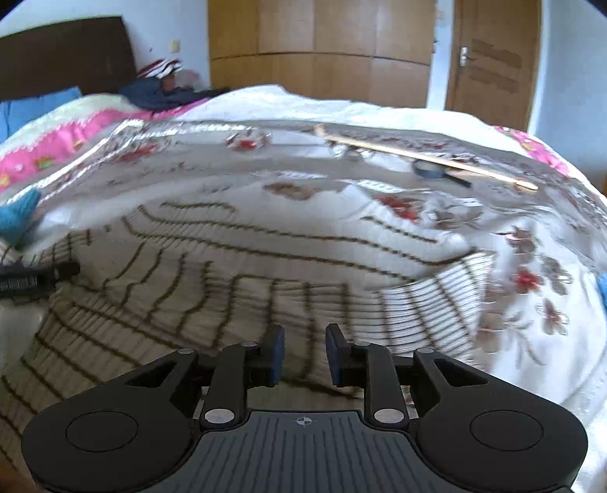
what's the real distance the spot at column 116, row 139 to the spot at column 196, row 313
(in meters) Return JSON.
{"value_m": 0.73}
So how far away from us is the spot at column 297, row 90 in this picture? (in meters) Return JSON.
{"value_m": 1.92}
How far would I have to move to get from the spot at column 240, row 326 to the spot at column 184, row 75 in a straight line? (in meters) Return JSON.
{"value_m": 1.74}
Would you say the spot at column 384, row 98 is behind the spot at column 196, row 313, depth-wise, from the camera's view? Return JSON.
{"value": true}
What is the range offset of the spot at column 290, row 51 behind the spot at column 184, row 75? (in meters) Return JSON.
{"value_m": 0.35}
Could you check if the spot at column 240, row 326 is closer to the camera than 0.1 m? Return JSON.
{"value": false}
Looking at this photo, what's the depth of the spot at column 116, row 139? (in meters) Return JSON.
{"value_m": 0.65}
